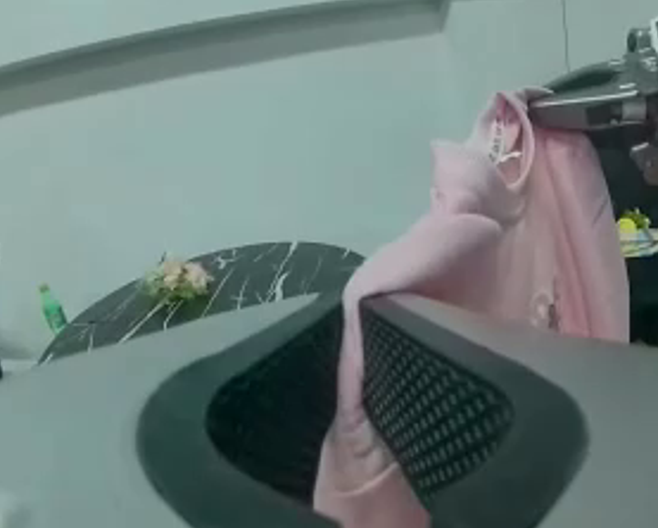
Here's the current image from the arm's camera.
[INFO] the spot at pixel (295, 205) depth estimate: 5 feet.
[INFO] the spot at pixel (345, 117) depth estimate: 4 feet.
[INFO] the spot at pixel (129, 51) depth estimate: 4 feet.
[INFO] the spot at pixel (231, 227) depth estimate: 5 feet.
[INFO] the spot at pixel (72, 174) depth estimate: 4 feet.
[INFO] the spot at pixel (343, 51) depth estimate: 4 feet.
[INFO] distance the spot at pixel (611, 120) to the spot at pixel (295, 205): 4 feet.
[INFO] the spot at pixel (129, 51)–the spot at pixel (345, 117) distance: 3 feet.
